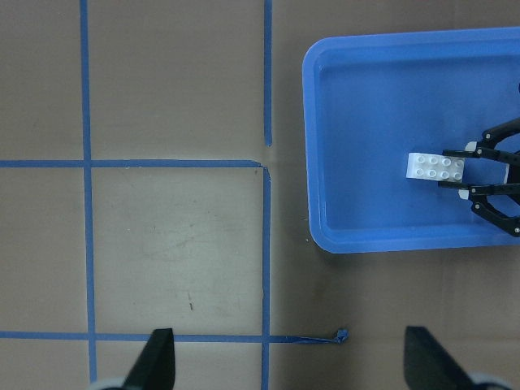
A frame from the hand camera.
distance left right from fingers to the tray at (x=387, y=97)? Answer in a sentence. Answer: The arm's lateral step to align the jaws with the tray is 150 mm to the right.
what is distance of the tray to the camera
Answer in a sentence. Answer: The tray sits 488 mm from the camera.
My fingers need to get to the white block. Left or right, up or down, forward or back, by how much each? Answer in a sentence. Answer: The fingertips will meet the white block after a gripper-frame move of 196 mm to the right, 61 mm up and 322 mm forward.
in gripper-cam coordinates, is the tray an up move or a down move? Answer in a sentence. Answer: Going by the hand-eye camera, the hand must shift toward the tray up.
